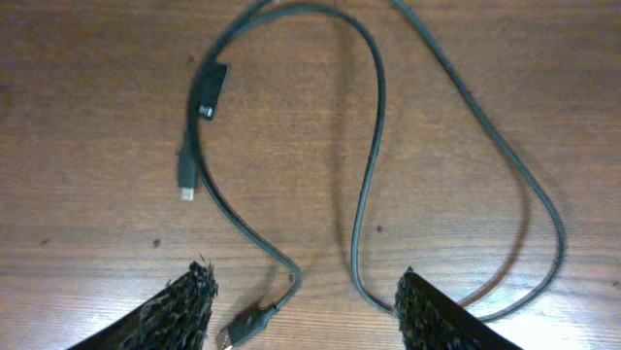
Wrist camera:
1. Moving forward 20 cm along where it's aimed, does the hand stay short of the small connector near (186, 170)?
Nope.
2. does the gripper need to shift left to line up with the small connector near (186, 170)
Yep.
